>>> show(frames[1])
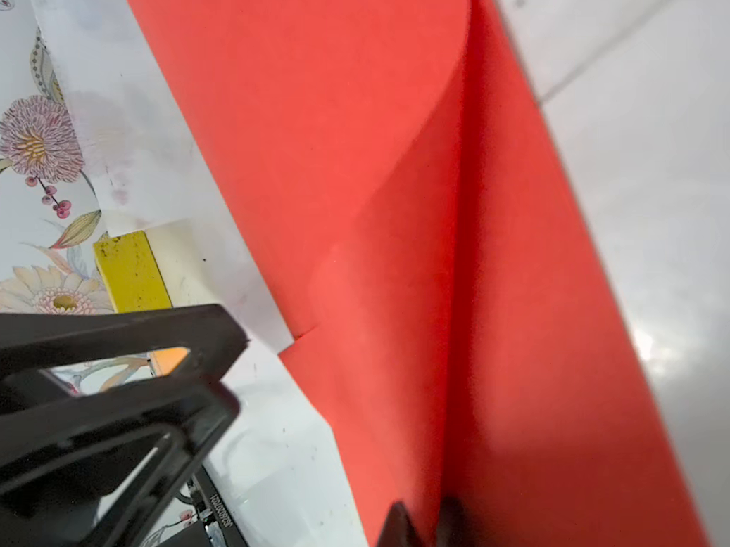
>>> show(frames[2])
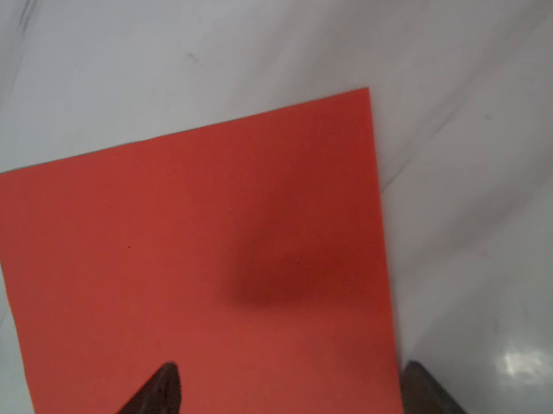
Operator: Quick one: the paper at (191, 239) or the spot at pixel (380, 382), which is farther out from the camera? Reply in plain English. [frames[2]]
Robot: The paper at (191, 239), by depth.
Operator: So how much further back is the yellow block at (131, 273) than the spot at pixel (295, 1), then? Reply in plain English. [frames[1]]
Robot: 245 mm, approximately.
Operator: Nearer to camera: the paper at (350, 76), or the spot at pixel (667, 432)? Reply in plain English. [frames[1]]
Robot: It looks like the spot at pixel (667, 432) is nearer.
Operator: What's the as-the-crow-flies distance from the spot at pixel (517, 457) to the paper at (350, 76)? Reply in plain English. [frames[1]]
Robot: Around 60 mm.
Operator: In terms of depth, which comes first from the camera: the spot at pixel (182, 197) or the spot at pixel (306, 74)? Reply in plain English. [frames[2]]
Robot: Should be the spot at pixel (306, 74).
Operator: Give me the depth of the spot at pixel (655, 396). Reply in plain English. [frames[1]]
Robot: 49 mm from the camera.
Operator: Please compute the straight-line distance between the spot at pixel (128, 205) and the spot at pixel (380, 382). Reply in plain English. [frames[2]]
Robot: Best guess: 112 mm.
